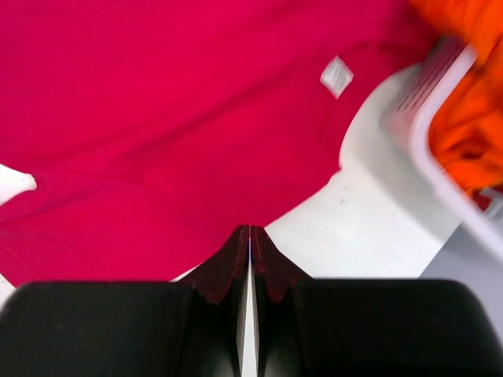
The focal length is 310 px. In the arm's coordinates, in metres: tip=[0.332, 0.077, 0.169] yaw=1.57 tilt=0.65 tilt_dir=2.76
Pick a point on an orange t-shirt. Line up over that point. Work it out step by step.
Orange t-shirt: pixel (471, 133)
Going straight down, the gripper lands at: (206, 166)
Gap right in the image ≈ 0.246 m
Gap up in the image ≈ 0.029 m
Image right, in the arm's axes = (cos(yaw), sin(yaw)) = (cos(1.57), sin(1.57)) = (0.001, 1.000)
Image up, in the arm's axes = (-sin(yaw), cos(yaw)) = (-1.000, 0.001)
Move = gap right × image right + gap up × image up = 0.246 × (0.001, 1.000) + 0.029 × (-1.000, 0.001) = (-0.029, 0.246) m
Goal = tip + move = (0.332, 0.077) + (-0.029, 0.246) = (0.303, 0.323) m
Length of the move = √((-0.029)² + 0.246²) = 0.248 m
Already lined up (within 0.02 m)? 0.248 ≥ 0.02, so no
